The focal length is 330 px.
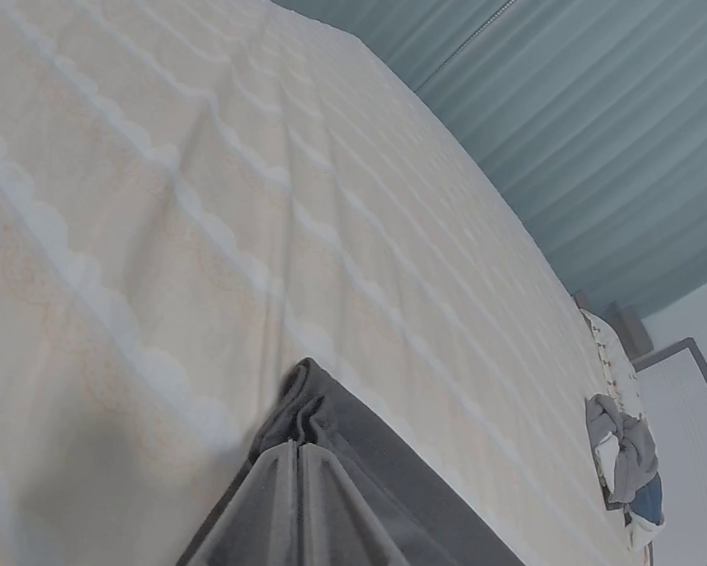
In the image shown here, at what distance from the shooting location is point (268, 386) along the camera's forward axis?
142 mm

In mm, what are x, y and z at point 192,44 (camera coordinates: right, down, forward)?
(-146, -233, 246)

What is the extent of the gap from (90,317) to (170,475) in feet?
0.22

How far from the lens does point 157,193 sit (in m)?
0.14

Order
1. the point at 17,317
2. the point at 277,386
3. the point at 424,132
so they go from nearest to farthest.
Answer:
the point at 17,317 → the point at 277,386 → the point at 424,132

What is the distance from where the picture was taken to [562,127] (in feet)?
4.07

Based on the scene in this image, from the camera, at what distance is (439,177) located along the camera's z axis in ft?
1.89

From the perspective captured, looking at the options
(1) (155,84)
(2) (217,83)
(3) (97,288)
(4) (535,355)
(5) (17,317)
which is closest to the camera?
(5) (17,317)

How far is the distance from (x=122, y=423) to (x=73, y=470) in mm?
24

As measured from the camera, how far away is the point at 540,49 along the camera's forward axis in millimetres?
1099

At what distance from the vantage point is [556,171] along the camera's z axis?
134.7cm

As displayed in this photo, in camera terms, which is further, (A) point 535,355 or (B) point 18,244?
(A) point 535,355

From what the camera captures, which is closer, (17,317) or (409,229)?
(17,317)

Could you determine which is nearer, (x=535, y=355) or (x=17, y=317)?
(x=17, y=317)

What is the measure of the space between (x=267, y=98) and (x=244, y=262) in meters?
0.20

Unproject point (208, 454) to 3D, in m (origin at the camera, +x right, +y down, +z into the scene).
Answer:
(-0.054, 0.067, 0.108)

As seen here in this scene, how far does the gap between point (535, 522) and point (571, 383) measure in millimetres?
419

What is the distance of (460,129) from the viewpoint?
4.525ft

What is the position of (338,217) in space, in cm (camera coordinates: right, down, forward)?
(-1.1, -5.3, 25.8)

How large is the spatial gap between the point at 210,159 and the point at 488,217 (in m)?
0.67

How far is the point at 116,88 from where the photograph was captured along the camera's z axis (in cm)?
15.8

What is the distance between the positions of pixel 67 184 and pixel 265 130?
0.17 m

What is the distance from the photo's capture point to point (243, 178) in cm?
19.9
